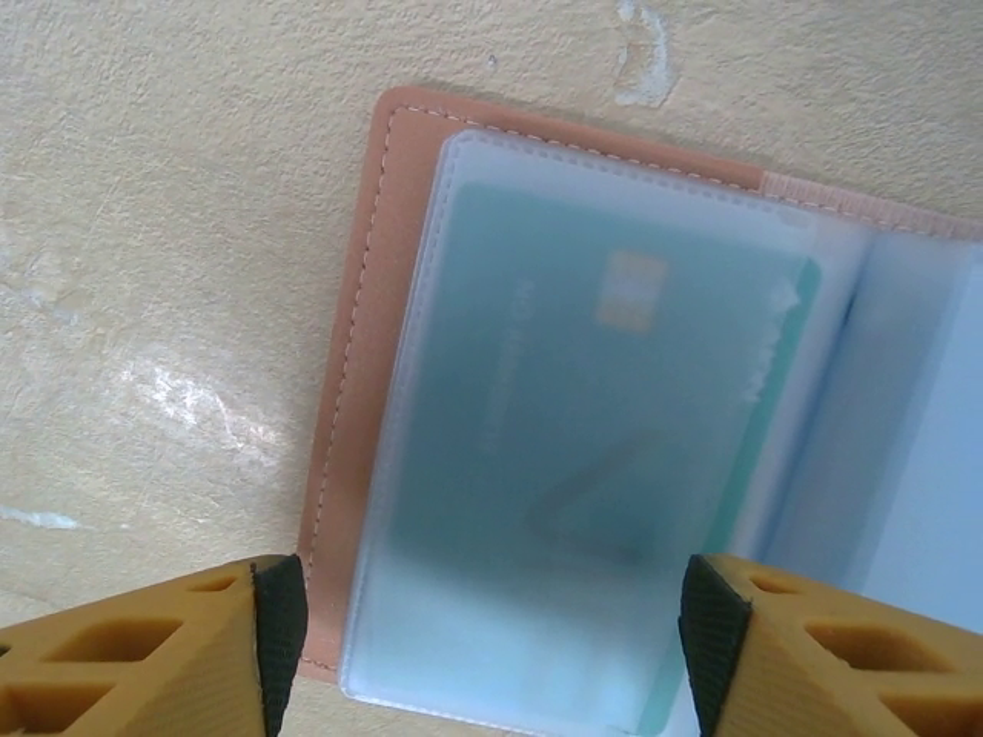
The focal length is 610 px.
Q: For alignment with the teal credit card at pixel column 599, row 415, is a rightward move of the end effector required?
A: Yes
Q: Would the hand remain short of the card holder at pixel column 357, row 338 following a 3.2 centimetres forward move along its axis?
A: No
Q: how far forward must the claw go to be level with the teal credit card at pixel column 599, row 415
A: 1.2 centimetres
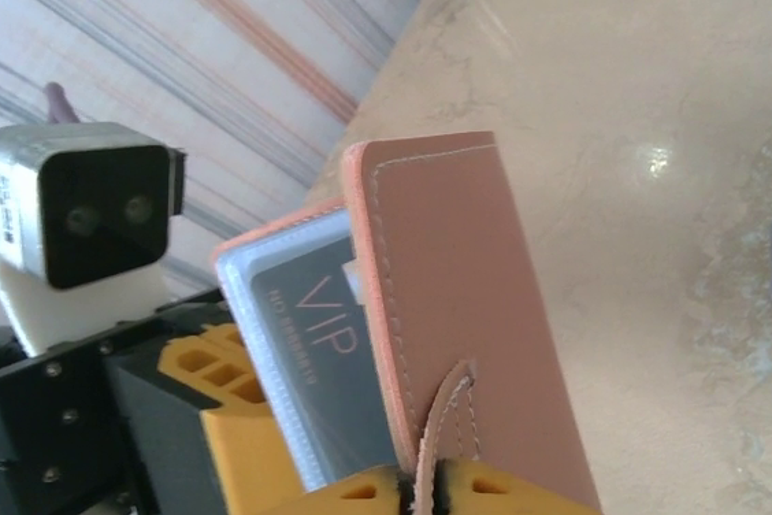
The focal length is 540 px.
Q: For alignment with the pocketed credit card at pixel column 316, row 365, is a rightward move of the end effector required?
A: No
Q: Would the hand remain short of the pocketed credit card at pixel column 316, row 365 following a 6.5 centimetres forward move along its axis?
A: No
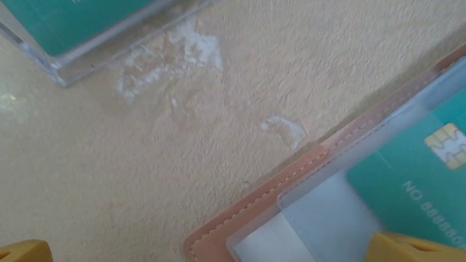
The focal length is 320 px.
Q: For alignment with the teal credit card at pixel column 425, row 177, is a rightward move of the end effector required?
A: Yes
